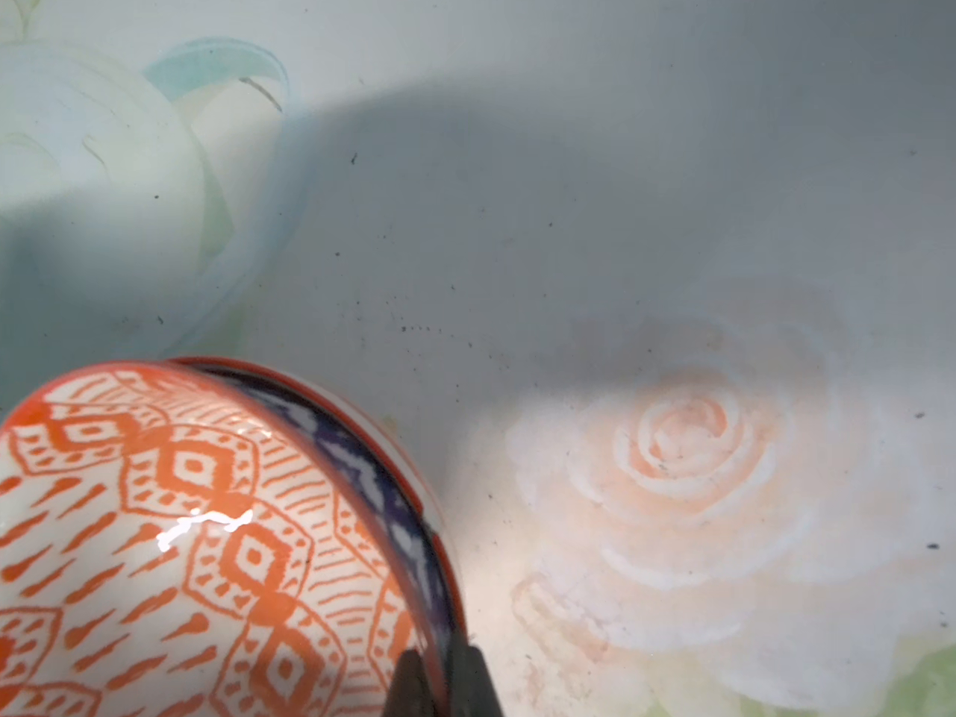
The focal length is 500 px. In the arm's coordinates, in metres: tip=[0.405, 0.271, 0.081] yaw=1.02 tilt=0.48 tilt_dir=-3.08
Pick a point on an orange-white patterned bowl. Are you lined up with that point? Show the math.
Orange-white patterned bowl: pixel (189, 600)
Where the gripper would land: (492, 536)
Error right in the picture ≈ -0.069 m
Error up in the picture ≈ -0.005 m
Picture right, in the arm's axes = (cos(yaw), sin(yaw)) = (cos(1.02), sin(1.02)) = (0.523, 0.852)
Picture up, in the arm's axes = (-sin(yaw), cos(yaw)) = (-0.852, 0.523)
Move = error right × picture right + error up × picture up = -0.069 × (0.523, 0.852) + (-0.005) × (-0.852, 0.523) = (-0.032, -0.061) m
Target = tip + move = (0.405, 0.271) + (-0.032, -0.061) = (0.373, 0.210) m
Distance to move = √((-0.032)² + (-0.061)²) = 0.069 m
Lined up (within 0.02 m)? 0.069 ≥ 0.02, so no
